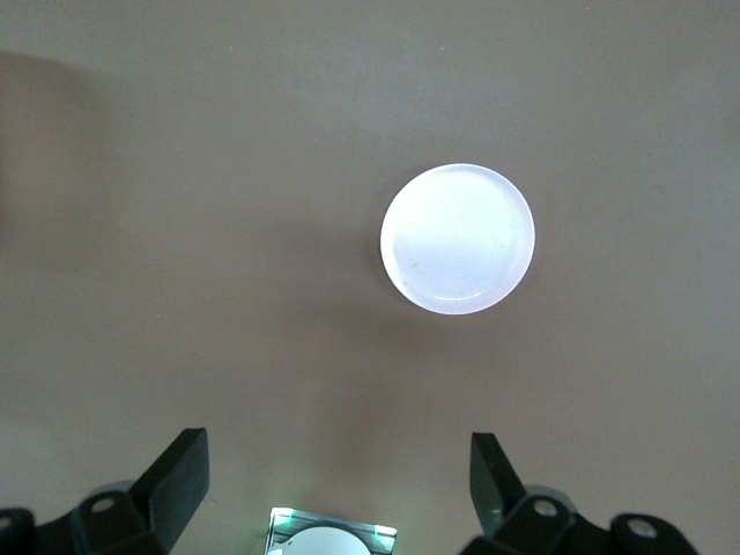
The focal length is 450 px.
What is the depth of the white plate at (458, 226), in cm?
54.6
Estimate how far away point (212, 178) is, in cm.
55.4
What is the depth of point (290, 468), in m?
0.667
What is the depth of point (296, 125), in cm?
53.2
